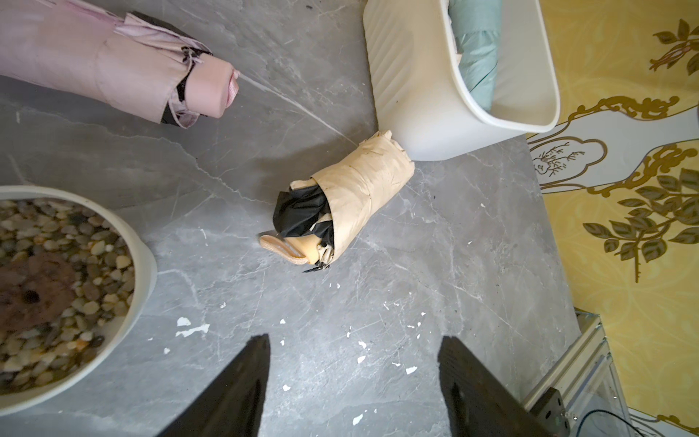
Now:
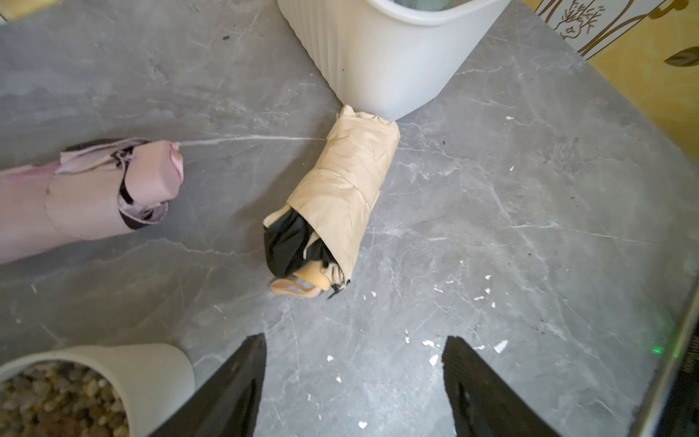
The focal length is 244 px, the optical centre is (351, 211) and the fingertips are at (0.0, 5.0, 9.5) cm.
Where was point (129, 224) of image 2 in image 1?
[164, 116]
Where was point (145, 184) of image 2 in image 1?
[203, 92]
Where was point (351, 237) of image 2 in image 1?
[351, 233]
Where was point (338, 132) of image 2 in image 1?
[374, 146]
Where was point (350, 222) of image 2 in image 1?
[356, 221]
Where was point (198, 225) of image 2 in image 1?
[216, 151]
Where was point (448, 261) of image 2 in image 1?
[401, 288]
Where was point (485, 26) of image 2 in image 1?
[504, 138]
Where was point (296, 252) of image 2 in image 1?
[304, 222]
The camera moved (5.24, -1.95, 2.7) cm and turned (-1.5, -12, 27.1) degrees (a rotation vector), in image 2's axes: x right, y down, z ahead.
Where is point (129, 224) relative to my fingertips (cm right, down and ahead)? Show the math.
Match in image 1: (164, 116)
Lens distortion: small
With the camera's turn undone = (164, 116) rotated by (1.5, 12, -27.1) degrees = (213, 195)
Disparity in x = 213 − 129 = 84 px
Pixels from centre = 213 − 351 = -138 px
Depth = (focal length × move right − pixels from centre × move ahead) ÷ disparity = (244 × 5.24 − (-138) × 2.7) ÷ 84 = (1278.56 − (-372.6)) ÷ 84 = 1651.16 ÷ 84 = 19.7 cm
Right of the camera ≈ -18.0 cm
Down from the camera ≈ 0.9 cm
From the fingertips = (right, down, depth) − fingertips = (-18.0, 0.9, 19.7) − (0.0, 5.0, 9.5) = (-18.0, -4.1, 10.2) cm
If I closed now, would that point be between the fingertips? no
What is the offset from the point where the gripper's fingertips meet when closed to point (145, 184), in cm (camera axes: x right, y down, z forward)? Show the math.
Match in image 1: (203, 92)
Lens distortion: small
With the camera's turn undone = (203, 92) rotated by (1.5, 12, -27.1) degrees = (230, 160)
Disparity in x = 230 − 145 = 85 px
Pixels from centre = 230 − 351 = -121 px
Depth = (focal length × move right − pixels from centre × move ahead) ÷ disparity = (244 × 5.24 − (-121) × 2.7) ÷ 85 = (1278.56 − (-326.7)) ÷ 85 = 1605.26 ÷ 85 = 18.9 cm
Right of the camera = (x − centre x) × depth ÷ focal length = (145 − 351) × 18.9 ÷ 244 = -16.0 cm
Down from the camera = (y − centre y) × depth ÷ focal length = (184 − 211) × 18.9 ÷ 244 = -2.1 cm
From the fingertips = (right, down, depth) − fingertips = (-16.0, -2.1, 18.9) − (0.0, 5.0, 9.5) = (-16.0, -7.1, 9.4) cm
If I closed now, would that point be between the fingertips? no
